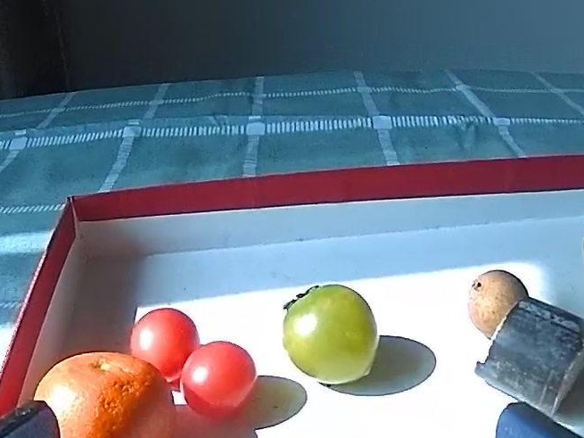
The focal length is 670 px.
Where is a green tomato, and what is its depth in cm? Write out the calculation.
Location: (328, 329)
Endpoints: (330, 285), (330, 384)
Apparent size = 384 - 285 = 99 px
Real size ~ 3.5 cm
Distance = focal length * real size / apparent size = 670 * 3.5 / 99 = 23.7 cm
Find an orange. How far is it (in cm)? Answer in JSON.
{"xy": [115, 410], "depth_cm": 18.4}
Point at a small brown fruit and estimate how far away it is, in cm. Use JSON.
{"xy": [497, 289], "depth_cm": 24.5}
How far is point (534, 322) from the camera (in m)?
0.211
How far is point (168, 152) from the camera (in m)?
0.449
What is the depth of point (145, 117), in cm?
52.6
